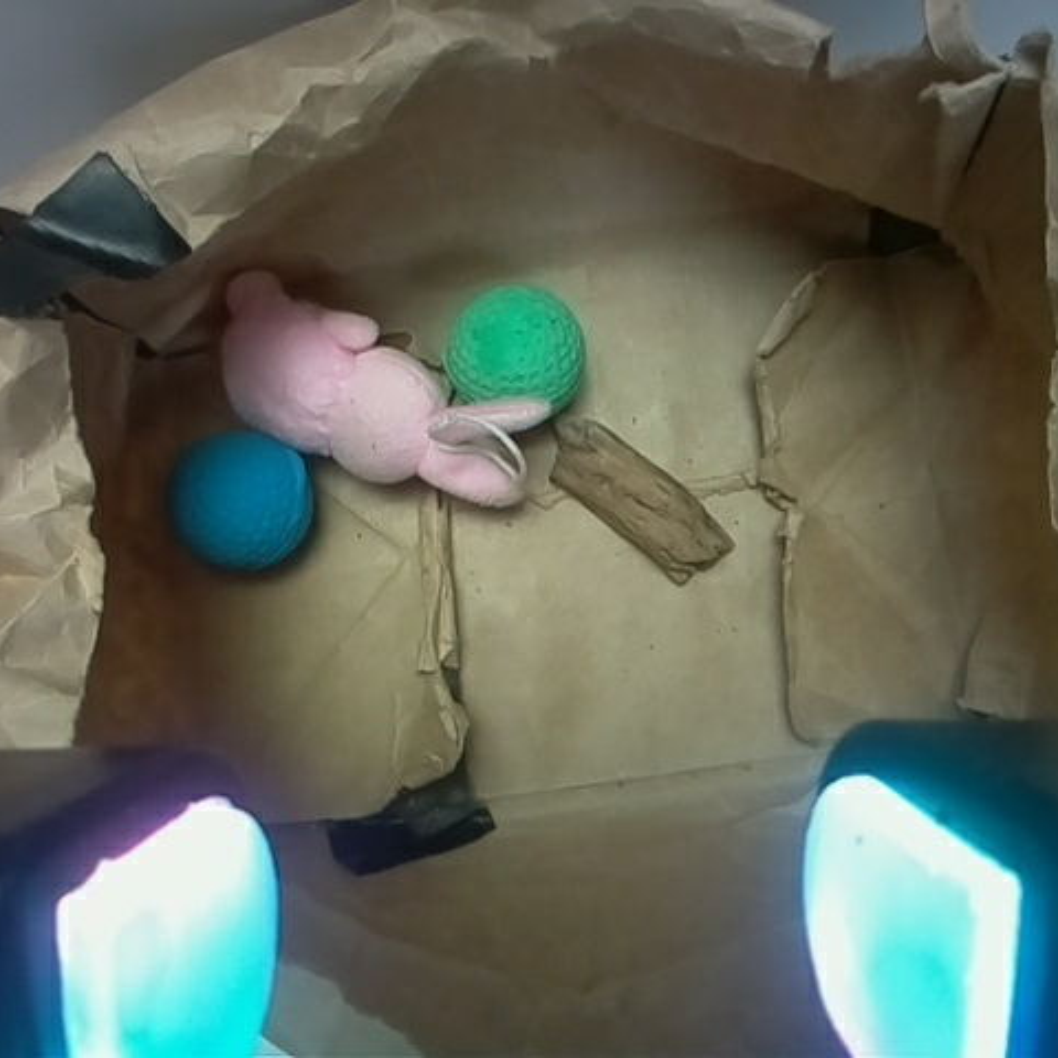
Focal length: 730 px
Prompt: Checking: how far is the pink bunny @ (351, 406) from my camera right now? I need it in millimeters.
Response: Approx. 192 mm.

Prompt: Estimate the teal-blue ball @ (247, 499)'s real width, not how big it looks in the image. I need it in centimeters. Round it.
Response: Approx. 4 cm.

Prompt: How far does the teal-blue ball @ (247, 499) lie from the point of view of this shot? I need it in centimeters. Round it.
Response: Approx. 20 cm.

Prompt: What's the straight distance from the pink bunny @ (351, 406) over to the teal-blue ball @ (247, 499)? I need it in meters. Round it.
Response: Approx. 0.04 m.

